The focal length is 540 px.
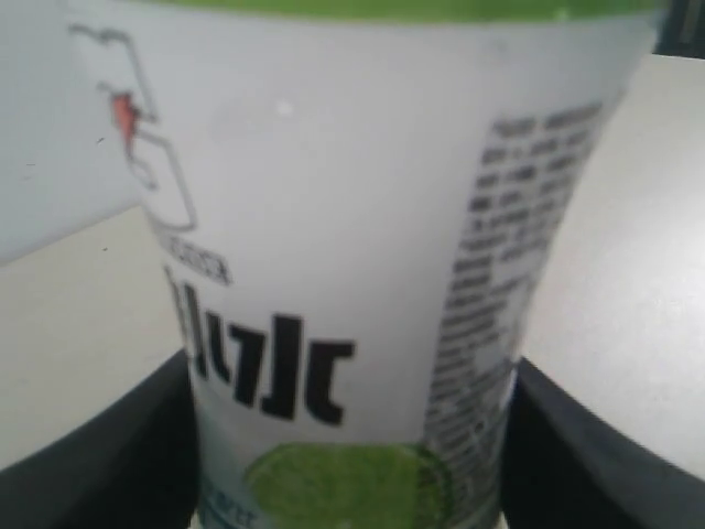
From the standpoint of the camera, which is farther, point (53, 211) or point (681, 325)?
point (53, 211)

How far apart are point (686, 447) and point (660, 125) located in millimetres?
330

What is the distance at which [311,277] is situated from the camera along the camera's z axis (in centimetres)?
5.8

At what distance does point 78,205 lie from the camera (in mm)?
308

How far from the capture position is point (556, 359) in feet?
0.713

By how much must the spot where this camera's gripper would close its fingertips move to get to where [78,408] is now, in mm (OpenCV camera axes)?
(-106, 32, 90)

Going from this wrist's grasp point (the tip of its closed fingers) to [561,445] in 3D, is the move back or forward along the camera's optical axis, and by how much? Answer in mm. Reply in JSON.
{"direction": "back", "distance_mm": 38}

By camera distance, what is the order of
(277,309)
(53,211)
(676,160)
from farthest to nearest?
(676,160)
(53,211)
(277,309)

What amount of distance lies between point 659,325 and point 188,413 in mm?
210

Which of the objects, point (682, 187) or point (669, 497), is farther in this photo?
point (682, 187)

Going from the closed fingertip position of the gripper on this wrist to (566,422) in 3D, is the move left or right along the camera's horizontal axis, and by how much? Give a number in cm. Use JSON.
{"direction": "right", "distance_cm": 3.2}

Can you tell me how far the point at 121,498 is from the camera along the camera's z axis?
0.072m

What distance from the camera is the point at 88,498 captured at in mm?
63

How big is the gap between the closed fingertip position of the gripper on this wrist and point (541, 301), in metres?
0.156

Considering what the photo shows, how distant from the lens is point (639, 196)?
0.335m

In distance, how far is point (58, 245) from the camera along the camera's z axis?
0.315m

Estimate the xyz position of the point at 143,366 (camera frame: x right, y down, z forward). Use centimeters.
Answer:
(-8.6, 5.3, 22.8)

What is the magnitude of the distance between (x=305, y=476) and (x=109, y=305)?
224 millimetres

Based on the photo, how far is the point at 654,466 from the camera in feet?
0.243

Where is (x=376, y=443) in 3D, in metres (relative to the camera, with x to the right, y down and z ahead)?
(0.003, 0.026, 0.071)

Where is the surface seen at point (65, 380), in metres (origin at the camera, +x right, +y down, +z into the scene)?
(-0.116, 0.057, 0.223)

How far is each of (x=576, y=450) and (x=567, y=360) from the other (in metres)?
0.150

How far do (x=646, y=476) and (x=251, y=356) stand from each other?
2.10 inches

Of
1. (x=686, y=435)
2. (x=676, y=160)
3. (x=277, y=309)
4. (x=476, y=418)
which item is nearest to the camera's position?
(x=277, y=309)

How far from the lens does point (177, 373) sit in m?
0.099

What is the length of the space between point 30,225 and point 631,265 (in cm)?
31.1
